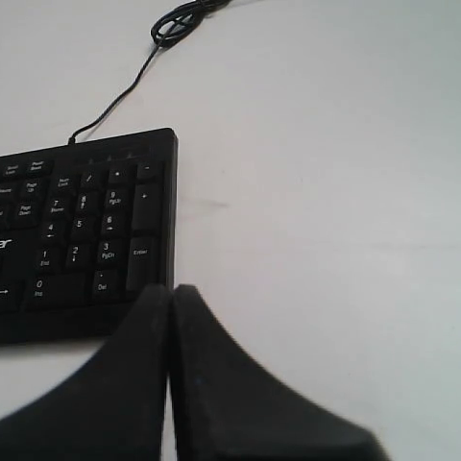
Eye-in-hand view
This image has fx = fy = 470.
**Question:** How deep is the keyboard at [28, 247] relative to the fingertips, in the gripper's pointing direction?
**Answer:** 16.5 centimeters

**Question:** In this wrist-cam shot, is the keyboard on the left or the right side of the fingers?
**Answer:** Left

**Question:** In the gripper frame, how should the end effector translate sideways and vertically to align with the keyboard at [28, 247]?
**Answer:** Left by 8.2 centimeters, down by 4.8 centimeters

